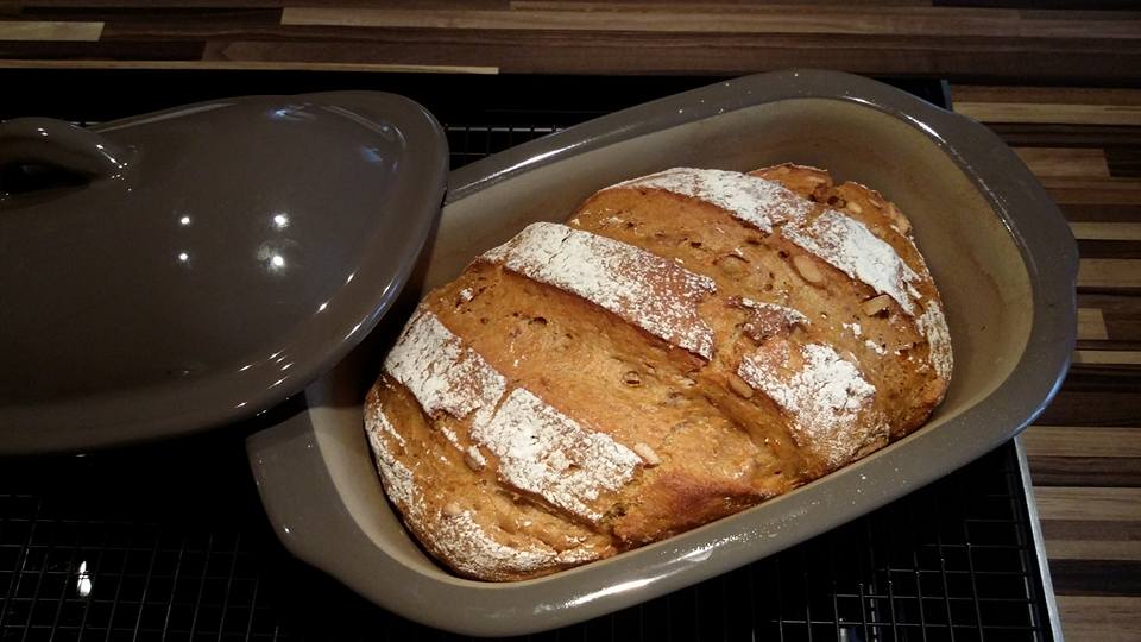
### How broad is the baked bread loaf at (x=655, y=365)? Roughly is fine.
roughly 146 millimeters

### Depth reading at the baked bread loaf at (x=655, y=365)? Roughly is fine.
roughly 599 millimeters

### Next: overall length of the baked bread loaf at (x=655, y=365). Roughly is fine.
roughly 250 millimeters

